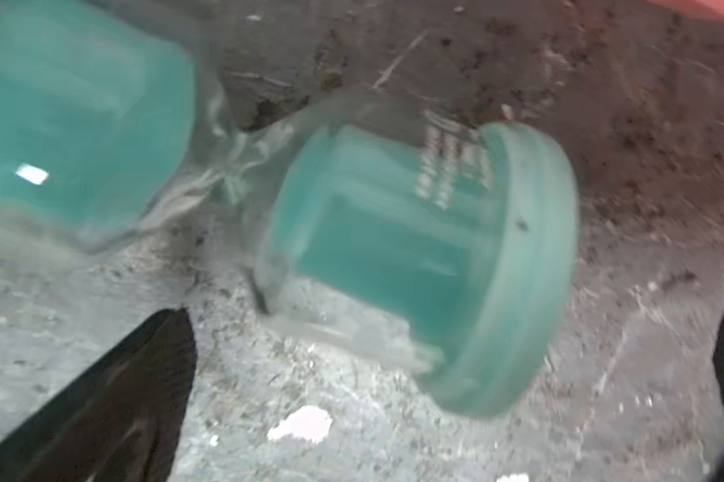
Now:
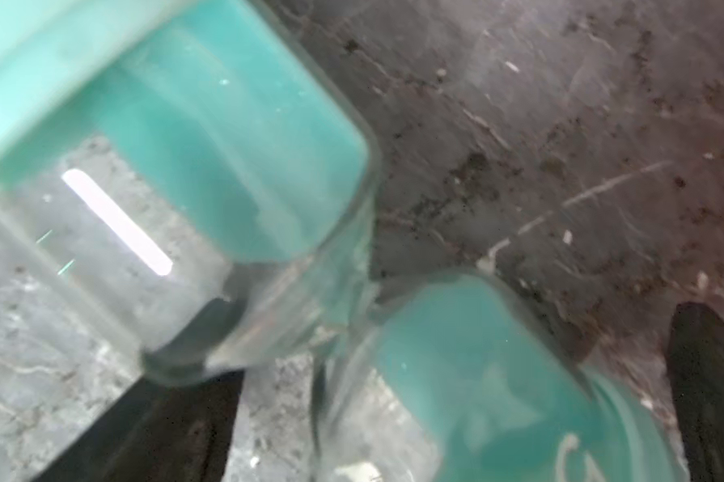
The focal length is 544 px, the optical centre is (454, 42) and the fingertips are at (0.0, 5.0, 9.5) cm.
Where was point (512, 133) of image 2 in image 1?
[283, 71]
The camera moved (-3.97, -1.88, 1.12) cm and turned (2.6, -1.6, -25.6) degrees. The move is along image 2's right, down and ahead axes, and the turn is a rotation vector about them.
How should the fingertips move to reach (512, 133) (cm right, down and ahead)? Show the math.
In image 1: (283, 71)
Lens distortion: small
With the camera's turn undone = (283, 71) rotated by (-2.6, 1.6, 25.6) degrees = (298, 22)
Disparity in x = 298 - 512 = -214 px
Pixels from centre = 298 - 454 = -156 px
Depth = (focal length * move right - pixels from centre * move ahead) / disparity = (544 * (-3.97) - (-156) * 1.12) / (-214) = (-2159.68 - (-174.72)) / (-214) = -1984.96 / (-214) = 9.3 cm
Right of the camera = (x - centre x) * depth / focal length = (512 - 454) * 9.3 / 544 = 1.0 cm
Down from the camera = (y - centre y) * depth / focal length = (133 - 42) * 9.3 / 544 = 1.6 cm
From the fingertips = (right, down, depth) - fingertips = (1.0, 1.6, 9.3) - (0.0, 5.0, 9.5) = (1.0, -3.4, -0.2) cm
Between the fingers? no
